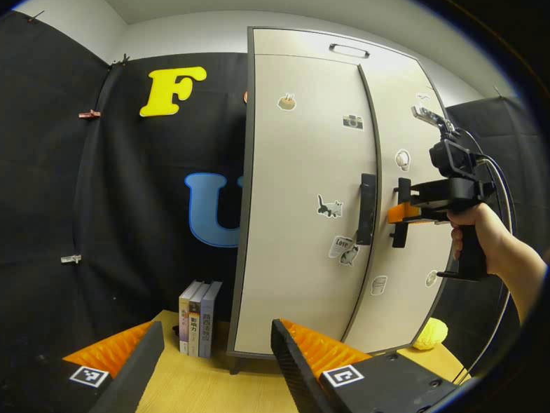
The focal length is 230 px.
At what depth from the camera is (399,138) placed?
0.442 meters

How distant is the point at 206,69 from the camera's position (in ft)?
2.666

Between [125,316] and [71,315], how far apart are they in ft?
0.929

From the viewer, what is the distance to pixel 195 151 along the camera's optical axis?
81.3 centimetres

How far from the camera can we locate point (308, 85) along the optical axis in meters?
0.439

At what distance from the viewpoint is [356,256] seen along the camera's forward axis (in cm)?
43.8

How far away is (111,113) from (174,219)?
0.625 meters

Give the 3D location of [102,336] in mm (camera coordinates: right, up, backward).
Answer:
(-817, -759, -694)

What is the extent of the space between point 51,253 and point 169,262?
501mm

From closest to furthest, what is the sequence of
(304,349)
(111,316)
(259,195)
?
(304,349), (259,195), (111,316)

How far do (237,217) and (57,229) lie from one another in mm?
724

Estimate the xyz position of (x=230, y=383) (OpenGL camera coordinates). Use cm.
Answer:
(-7.9, -54.6, -42.5)

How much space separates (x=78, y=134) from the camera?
61.2 centimetres

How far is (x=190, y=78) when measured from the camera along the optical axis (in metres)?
0.804

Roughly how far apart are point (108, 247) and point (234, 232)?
55.0 centimetres

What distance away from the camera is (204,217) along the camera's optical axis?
0.826m

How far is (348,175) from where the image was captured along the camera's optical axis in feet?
1.439

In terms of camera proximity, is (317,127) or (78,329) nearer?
(317,127)

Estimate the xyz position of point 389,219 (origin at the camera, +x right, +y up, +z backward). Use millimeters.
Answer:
(233, -26, -408)

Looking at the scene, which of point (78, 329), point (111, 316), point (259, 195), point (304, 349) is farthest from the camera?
point (111, 316)

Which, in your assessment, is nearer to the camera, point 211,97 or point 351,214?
point 351,214

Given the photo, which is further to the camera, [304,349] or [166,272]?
[166,272]

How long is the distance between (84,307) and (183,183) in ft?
2.655
